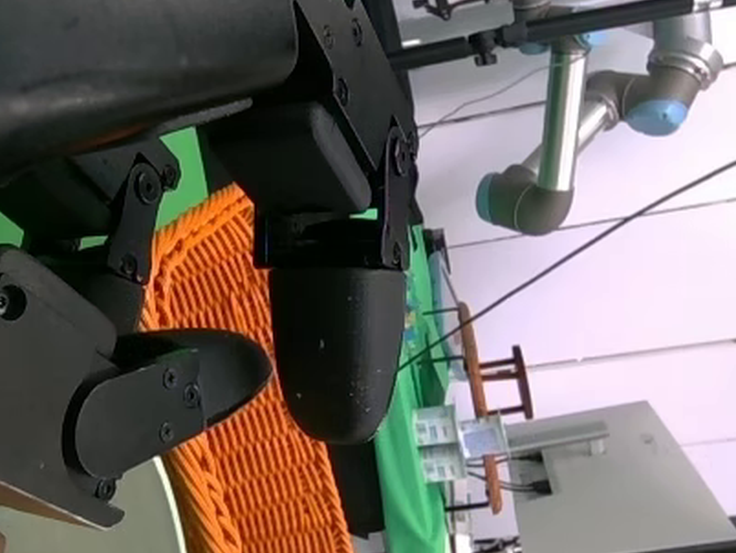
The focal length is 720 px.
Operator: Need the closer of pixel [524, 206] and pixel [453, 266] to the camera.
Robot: Pixel [524, 206] is nearer.
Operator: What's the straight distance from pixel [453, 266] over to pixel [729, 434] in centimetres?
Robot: Estimated: 94 cm.
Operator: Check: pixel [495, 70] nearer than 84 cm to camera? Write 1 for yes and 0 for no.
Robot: 0
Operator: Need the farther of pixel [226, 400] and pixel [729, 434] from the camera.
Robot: My answer is pixel [729, 434].
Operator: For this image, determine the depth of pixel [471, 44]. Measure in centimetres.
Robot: It's roughly 79 cm from the lens.
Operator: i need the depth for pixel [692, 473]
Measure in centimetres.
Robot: Roughly 137 cm.
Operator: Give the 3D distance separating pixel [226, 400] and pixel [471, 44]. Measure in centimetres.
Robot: About 73 cm apart.
